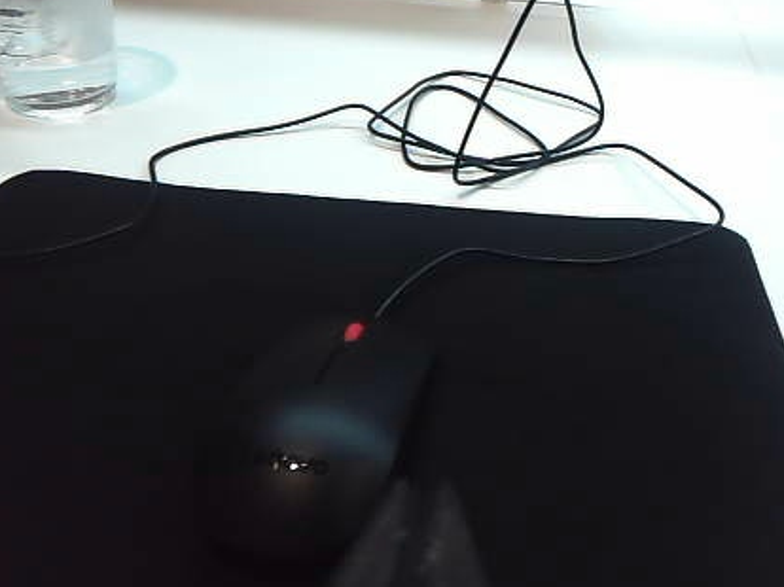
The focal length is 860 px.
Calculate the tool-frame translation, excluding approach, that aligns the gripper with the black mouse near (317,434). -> Left: 52 mm, then down: 121 mm
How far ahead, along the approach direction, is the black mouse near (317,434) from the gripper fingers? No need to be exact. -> ~122 mm
